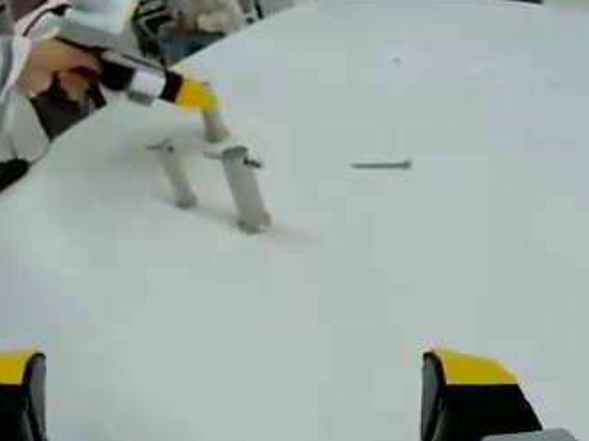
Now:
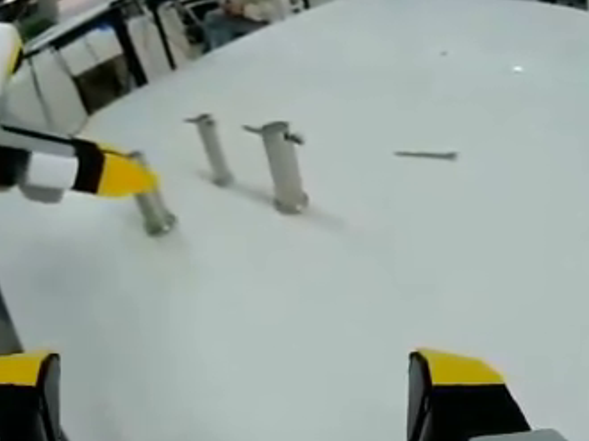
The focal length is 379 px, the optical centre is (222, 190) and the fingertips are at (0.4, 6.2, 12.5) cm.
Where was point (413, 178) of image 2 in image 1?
[375, 189]
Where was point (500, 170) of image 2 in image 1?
[459, 175]
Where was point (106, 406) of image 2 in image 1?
[94, 420]
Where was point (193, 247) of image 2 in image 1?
[161, 269]
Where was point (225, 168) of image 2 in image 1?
[188, 192]
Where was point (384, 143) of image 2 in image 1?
[342, 155]
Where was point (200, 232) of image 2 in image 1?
[167, 255]
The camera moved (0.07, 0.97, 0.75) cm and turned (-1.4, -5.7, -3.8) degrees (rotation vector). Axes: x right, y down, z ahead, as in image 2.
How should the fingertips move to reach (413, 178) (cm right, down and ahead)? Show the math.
In image 1: (375, 189)
Lens distortion: too large to triangulate
Depth: about 26.0 cm
Right of the camera: about 14.4 cm
Down from the camera: about -0.9 cm
Offset = (right, down, depth) - fingertips = (14.4, -0.9, 26.0) - (0.4, 6.2, 12.5) = (14.0, -7.1, 13.5) cm
Between the fingers? no
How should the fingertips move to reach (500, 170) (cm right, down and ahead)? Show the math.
In image 1: (459, 175)
Lens distortion: too large to triangulate
Depth: about 23.4 cm
Right of the camera: about 21.4 cm
Down from the camera: about -1.5 cm
Offset = (right, down, depth) - fingertips = (21.4, -1.5, 23.4) - (0.4, 6.2, 12.5) = (21.0, -7.7, 10.9) cm
Between the fingers? no
